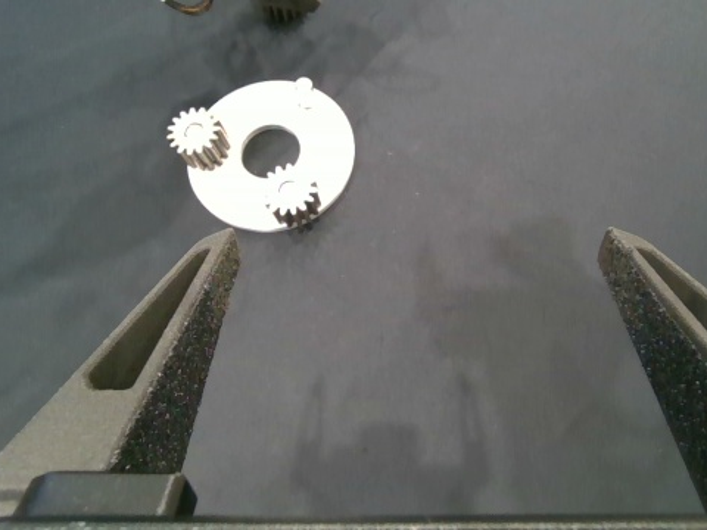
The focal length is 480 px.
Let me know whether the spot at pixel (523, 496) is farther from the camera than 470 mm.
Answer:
no
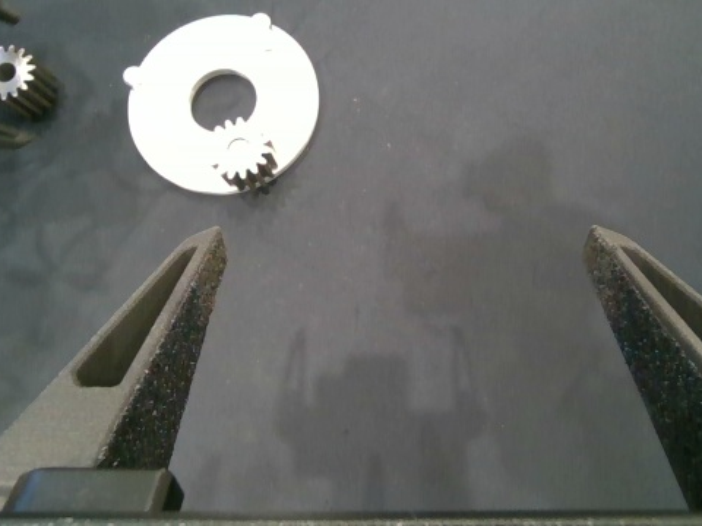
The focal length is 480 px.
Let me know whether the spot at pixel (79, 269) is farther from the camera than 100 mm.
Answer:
yes
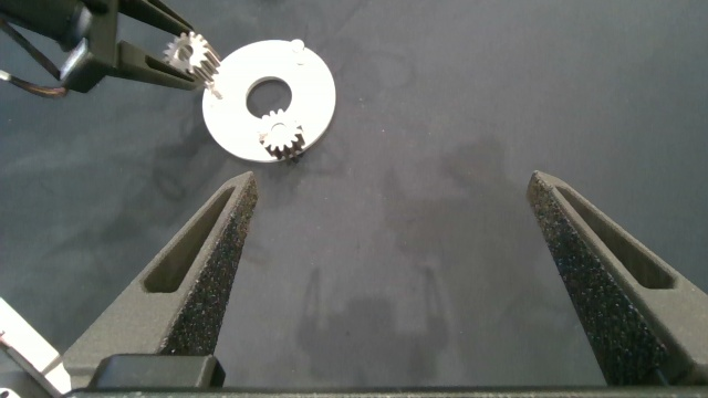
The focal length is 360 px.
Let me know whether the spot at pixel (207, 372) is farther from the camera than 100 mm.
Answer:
no
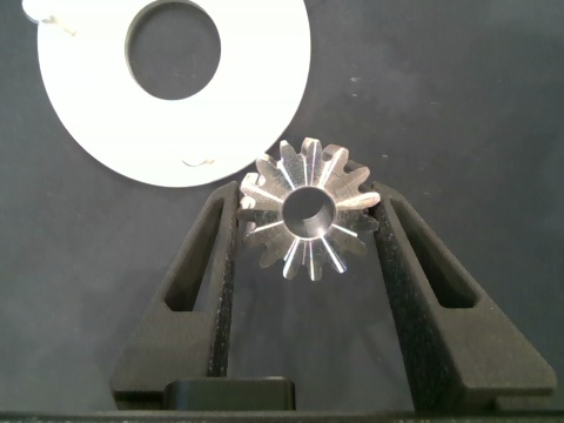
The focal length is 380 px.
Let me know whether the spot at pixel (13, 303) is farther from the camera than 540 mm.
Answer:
no
